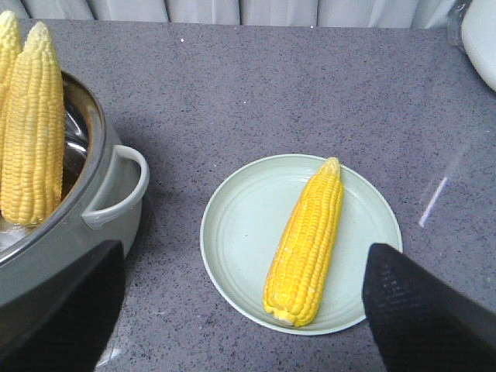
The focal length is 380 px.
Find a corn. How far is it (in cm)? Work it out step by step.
Location: (293, 290)
Edges: (283, 234), (333, 246)
Span in the image = sqrt((333 - 283)^2 + (246 - 234)^2) = 51 px
Real span: about 4.7 cm
Depth = focal length * real span / span in the image = 380 * 4.7 / 51 = 35.0 cm
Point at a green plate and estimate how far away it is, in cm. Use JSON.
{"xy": [246, 213], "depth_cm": 41.5}
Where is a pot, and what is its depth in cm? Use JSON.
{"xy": [98, 211], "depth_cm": 28.9}
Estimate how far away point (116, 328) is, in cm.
35.5
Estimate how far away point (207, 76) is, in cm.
57.4
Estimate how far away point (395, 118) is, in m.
0.511
